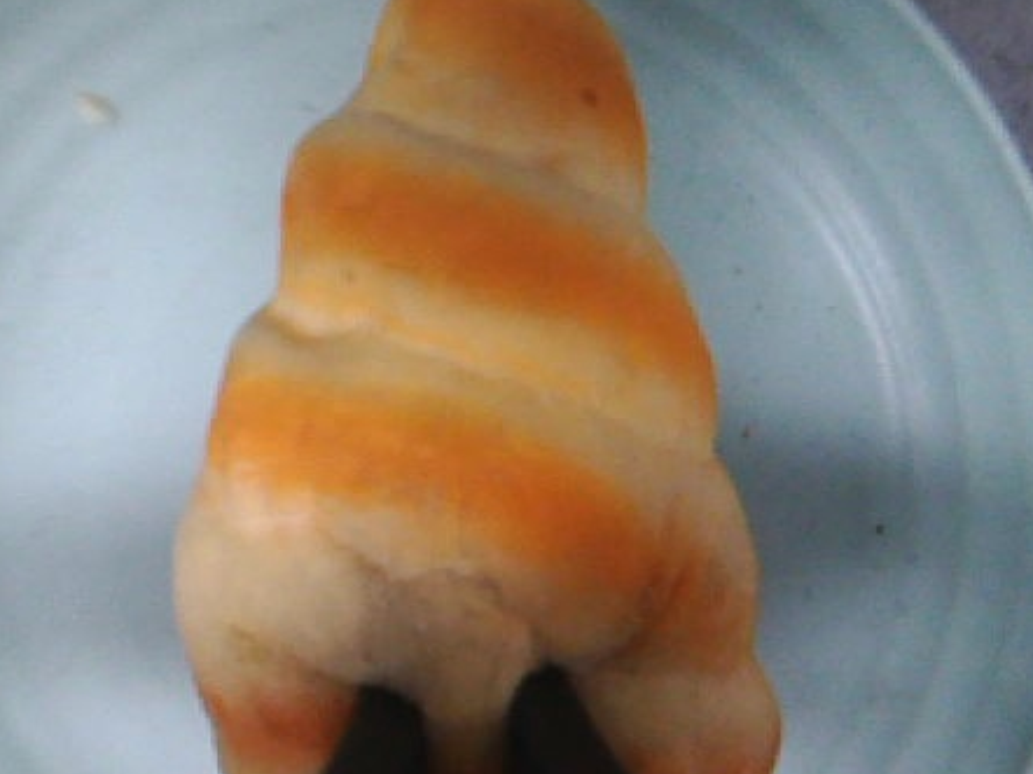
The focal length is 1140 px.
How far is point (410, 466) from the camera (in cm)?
11.1
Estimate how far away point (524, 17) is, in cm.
12.9
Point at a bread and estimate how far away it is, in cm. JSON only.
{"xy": [468, 485], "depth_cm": 11.0}
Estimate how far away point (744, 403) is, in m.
0.20
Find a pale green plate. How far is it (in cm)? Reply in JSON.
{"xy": [1, 277], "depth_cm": 17.2}
